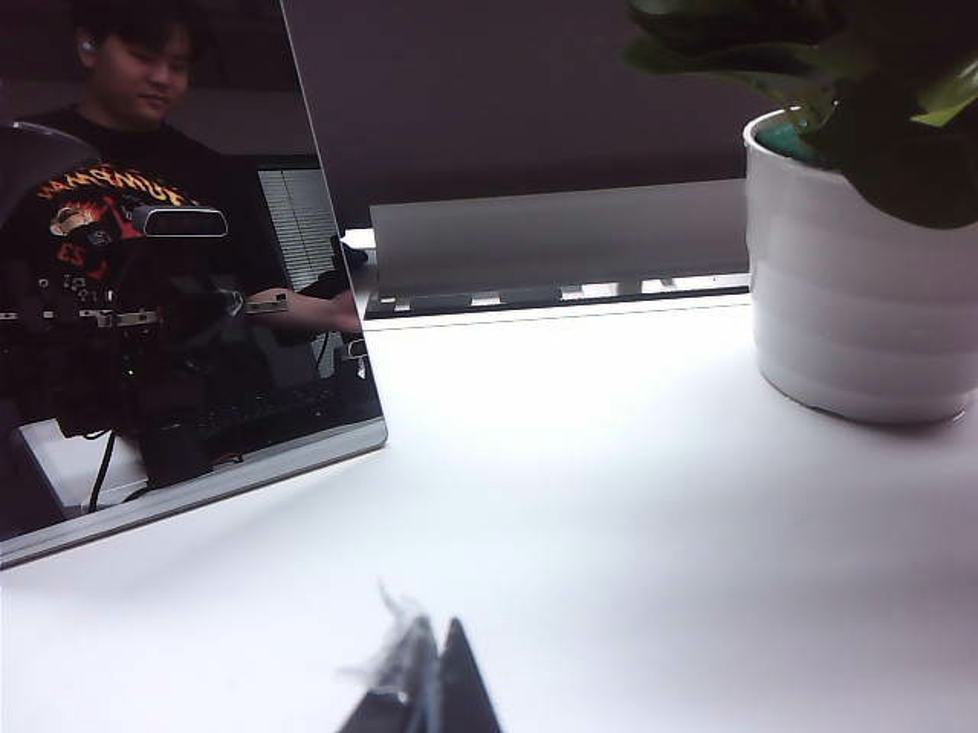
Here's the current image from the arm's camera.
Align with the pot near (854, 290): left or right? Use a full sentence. For alignment with the pot near (854, 290), the direction of travel is right.
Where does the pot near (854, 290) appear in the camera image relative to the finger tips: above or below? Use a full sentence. In the camera image, the pot near (854, 290) is above the finger tips.
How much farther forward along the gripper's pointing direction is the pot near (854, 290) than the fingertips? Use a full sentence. Along the gripper's pointing direction, the pot near (854, 290) lies ahead of the fingertips by 9.0 in.
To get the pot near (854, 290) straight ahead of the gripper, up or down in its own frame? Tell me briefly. Shift down.
